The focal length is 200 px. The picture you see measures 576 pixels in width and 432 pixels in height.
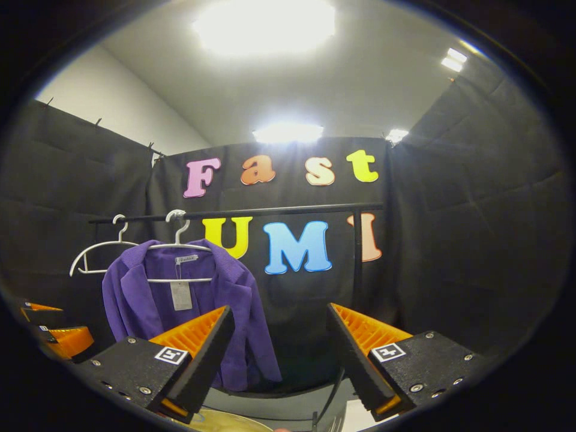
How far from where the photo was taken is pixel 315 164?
1151mm

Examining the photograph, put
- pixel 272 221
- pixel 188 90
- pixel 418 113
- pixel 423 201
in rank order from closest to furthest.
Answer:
pixel 423 201 → pixel 272 221 → pixel 188 90 → pixel 418 113

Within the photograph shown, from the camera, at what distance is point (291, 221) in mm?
1025

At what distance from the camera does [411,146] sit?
83.7cm

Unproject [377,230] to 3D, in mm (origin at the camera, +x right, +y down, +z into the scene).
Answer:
(490, 84, 967)

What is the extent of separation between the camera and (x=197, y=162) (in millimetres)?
1237

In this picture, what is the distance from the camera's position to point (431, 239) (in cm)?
68.1

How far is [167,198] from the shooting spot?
45.90 inches

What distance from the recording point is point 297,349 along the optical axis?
0.81 metres

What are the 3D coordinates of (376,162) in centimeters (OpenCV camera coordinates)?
(56.8, -38.6, 110.0)

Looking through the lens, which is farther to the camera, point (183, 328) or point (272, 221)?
point (272, 221)

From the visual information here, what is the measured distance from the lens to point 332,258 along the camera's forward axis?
0.94m

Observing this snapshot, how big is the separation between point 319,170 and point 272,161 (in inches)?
12.14

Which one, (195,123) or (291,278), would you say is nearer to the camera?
(291,278)

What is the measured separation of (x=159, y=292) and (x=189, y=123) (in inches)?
109.88

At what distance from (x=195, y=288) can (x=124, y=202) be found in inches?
44.56

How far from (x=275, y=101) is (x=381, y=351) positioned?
8.577 feet

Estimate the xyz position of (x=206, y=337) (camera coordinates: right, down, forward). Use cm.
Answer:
(-5.0, 8.7, 9.0)

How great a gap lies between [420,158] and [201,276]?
42.56 inches

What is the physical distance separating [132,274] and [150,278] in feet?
0.18

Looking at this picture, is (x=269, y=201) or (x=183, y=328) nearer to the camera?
(x=183, y=328)

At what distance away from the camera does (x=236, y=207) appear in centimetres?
108.6

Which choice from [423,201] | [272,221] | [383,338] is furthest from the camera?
[272,221]
